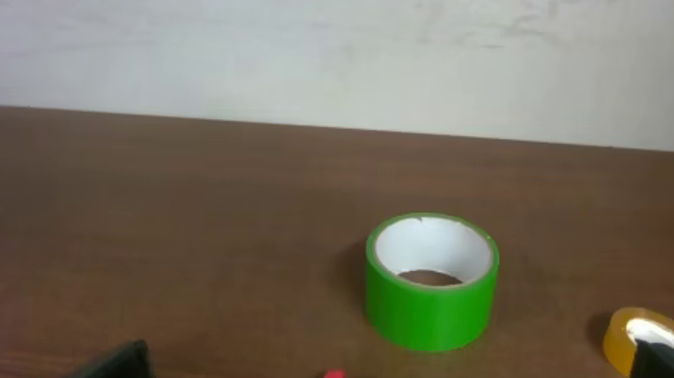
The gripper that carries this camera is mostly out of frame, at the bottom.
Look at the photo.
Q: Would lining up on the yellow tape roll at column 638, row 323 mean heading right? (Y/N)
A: Y.
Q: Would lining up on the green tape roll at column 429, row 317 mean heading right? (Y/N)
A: Y.
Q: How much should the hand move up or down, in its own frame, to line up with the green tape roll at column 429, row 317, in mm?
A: The up/down move of the end effector in its own frame that lines it up with the green tape roll at column 429, row 317 is 129 millimetres down.
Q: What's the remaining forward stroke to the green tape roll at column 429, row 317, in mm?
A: Looks like 170 millimetres.
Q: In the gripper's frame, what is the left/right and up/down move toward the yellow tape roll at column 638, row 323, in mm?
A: The gripper should go 157 millimetres right and 148 millimetres down.
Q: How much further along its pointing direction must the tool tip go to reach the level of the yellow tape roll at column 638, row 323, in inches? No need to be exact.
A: Something like 7 inches.
